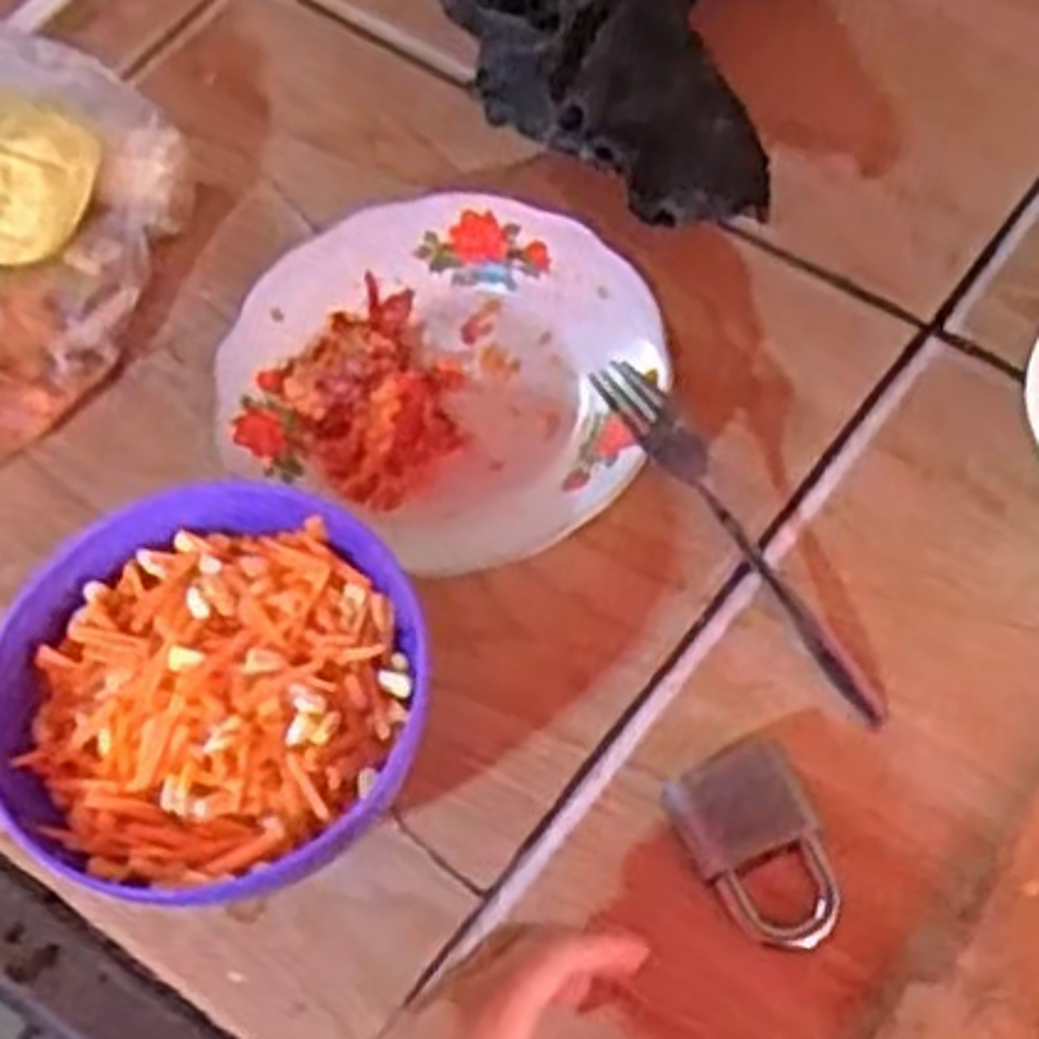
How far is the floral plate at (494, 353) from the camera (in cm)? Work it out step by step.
Opposite edges: (212, 385), (672, 385)
Real size ≈ 19.3 cm
Size in pixels = 672 - 212 = 460 px
Focal length ≈ 1560 px
Distance from the camera = focal length × real size / size in pixels = 1560 × 19.3 / 460 = 65.5 cm
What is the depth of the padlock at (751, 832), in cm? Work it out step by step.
Opposite edges: (714, 753), (813, 950)
Real size ≈ 8.0 cm
Size in pixels = √((813 - 714)² + (950 - 753)²) = 220 px
Distance from the camera = focal length × real size / size in pixels = 1560 × 8.0 / 220 = 56.7 cm
